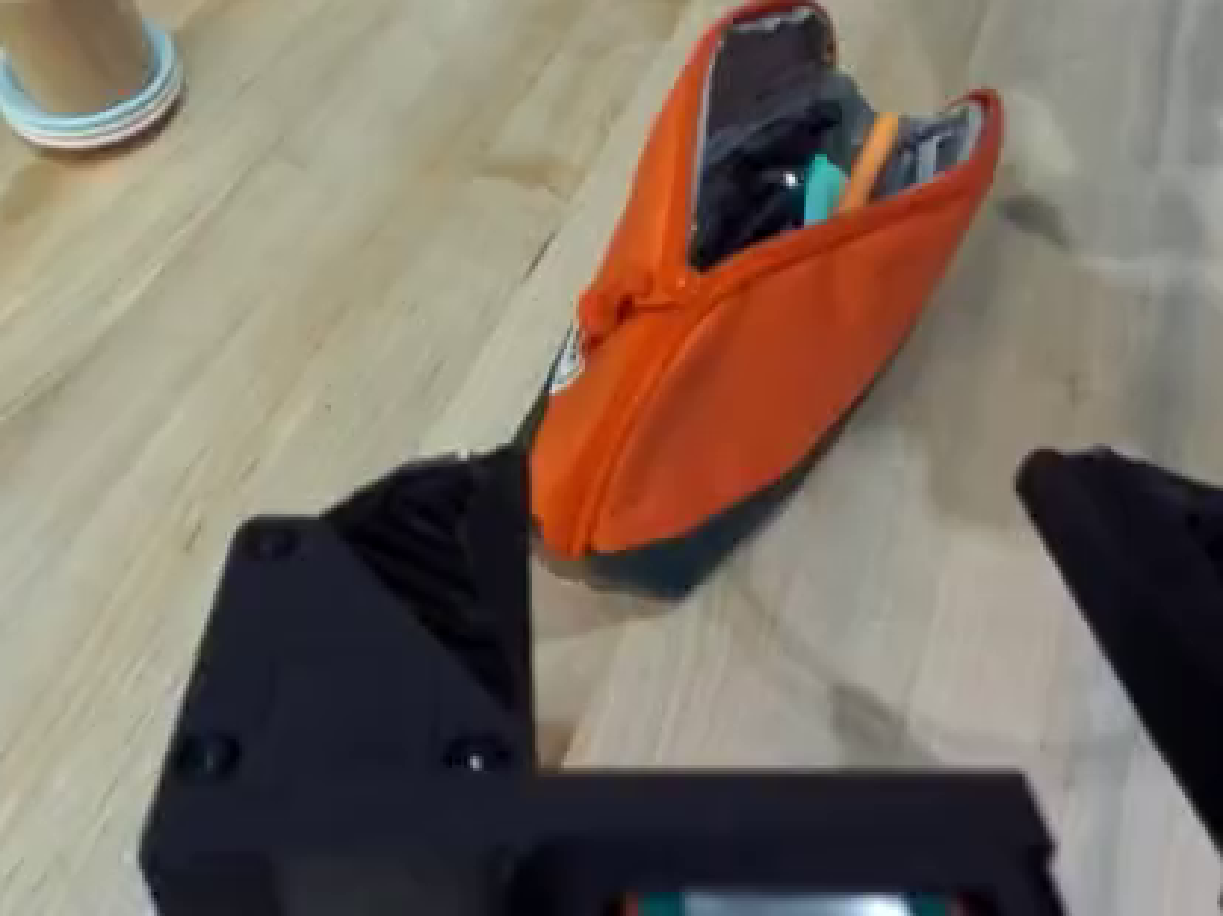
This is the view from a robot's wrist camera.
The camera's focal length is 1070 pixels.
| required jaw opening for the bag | 10.1 cm |
